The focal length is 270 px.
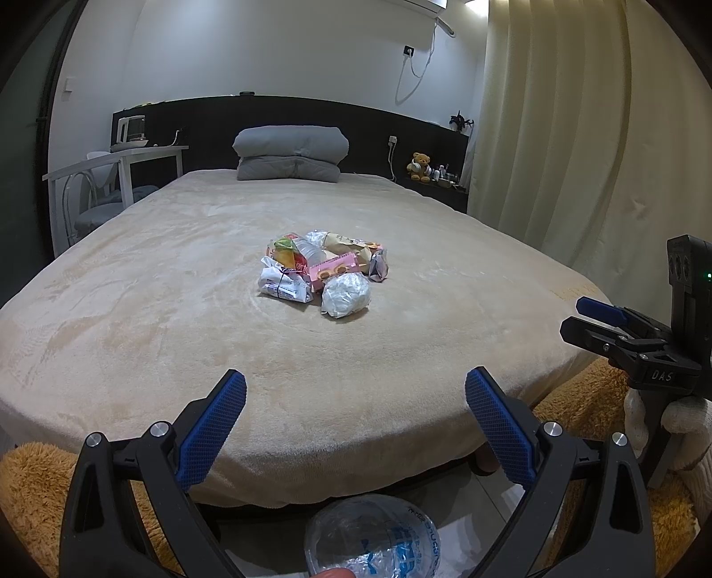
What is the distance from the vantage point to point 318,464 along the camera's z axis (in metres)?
0.23

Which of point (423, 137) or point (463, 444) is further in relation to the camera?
point (423, 137)

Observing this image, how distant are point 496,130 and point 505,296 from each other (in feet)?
6.42

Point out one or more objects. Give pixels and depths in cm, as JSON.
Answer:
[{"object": "beige bed", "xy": [178, 311], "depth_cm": 28.2}]

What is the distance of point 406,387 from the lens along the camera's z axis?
281 mm

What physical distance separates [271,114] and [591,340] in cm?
213.3

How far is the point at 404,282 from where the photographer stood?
0.45 metres

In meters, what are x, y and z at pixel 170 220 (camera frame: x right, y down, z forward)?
(-0.493, -0.202, 0.585)

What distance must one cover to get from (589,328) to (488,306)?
11.54 inches

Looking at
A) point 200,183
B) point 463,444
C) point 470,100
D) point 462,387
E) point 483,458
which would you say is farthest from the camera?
point 470,100

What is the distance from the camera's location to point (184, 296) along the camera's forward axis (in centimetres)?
31.1

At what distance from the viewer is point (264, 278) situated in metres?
0.34

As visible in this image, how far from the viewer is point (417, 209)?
3.470ft

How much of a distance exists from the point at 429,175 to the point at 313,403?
7.560 feet

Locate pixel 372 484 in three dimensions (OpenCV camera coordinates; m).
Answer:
(0.019, 0.243, 0.297)

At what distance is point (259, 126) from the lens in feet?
5.29

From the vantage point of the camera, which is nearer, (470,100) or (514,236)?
(514,236)

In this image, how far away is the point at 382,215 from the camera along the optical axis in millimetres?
838
